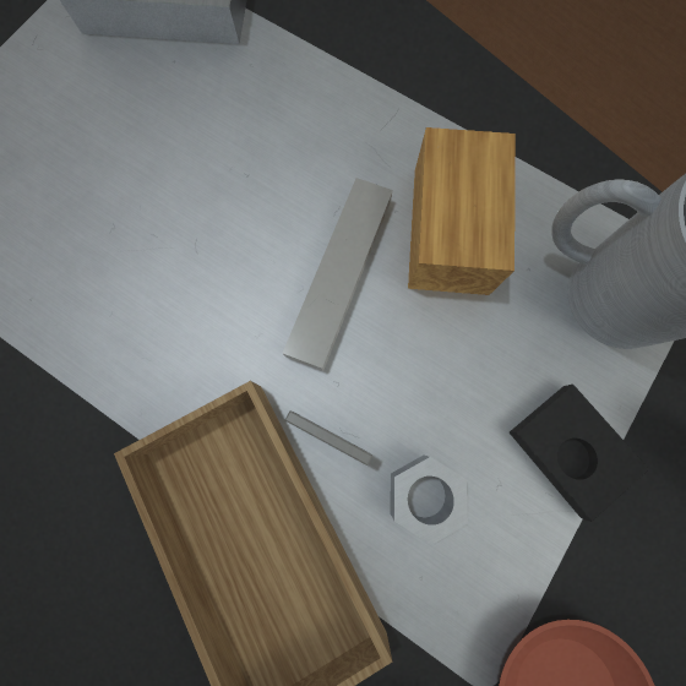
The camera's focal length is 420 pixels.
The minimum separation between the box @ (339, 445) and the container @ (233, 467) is 0.006 m.
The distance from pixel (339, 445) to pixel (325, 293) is 0.091 m.
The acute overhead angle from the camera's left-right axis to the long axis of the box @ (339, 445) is 28 degrees.
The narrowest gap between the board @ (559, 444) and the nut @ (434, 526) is 0.041 m.
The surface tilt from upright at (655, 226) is 1 degree.
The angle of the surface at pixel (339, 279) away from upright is 90 degrees.
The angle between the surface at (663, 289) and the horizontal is 89 degrees.
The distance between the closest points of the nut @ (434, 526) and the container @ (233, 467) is 0.032 m.
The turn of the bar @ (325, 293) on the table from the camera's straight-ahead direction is 23 degrees.
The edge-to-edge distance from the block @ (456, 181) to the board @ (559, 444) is 0.071 m.
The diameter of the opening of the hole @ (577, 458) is 0.023 m.
